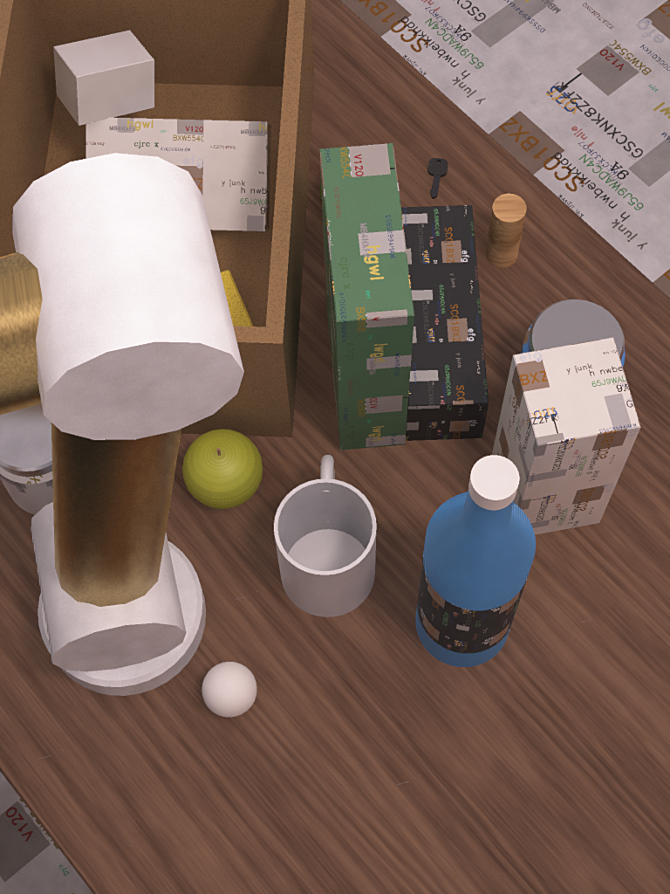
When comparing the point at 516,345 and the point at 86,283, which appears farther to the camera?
the point at 516,345

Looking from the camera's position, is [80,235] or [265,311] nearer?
[80,235]

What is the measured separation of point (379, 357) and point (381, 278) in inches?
2.69

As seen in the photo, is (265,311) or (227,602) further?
(265,311)

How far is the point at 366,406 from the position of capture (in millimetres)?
1142

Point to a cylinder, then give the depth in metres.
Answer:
(505, 230), 1.232 metres

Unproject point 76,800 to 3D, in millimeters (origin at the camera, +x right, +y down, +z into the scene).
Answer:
(-199, 272, 1102)

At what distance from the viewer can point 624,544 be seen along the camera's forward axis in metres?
1.179

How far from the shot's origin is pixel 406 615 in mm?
1158

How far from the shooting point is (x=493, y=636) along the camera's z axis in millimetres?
1076

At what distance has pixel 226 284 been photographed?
49.06 inches

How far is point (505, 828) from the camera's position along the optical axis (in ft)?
3.570

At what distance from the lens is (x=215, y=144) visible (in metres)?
1.259

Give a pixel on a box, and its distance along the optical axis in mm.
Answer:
(104, 77), 1227 mm

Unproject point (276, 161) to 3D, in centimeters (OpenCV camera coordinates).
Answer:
(-5.5, -26.6, 133.5)

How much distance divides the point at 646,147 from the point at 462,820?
1.571 metres

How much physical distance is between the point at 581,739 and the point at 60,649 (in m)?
0.408

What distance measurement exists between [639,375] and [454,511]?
1.177 feet

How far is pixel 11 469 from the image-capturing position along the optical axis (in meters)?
1.110
